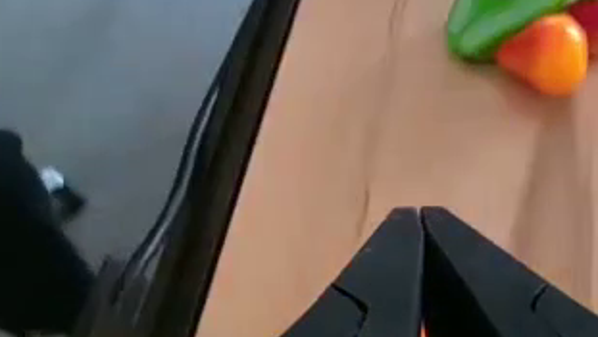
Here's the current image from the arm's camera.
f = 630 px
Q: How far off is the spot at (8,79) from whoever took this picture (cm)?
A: I'd say 139.3 centimeters.
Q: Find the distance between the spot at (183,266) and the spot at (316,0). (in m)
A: Approximately 0.135 meters.
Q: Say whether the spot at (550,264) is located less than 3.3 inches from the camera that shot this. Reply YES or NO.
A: NO.
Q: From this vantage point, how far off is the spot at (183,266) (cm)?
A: 23.9 centimeters from the camera.
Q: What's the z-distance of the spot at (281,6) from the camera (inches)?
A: Somewhere near 11.5 inches.
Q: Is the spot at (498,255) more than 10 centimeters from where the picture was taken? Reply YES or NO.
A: NO.
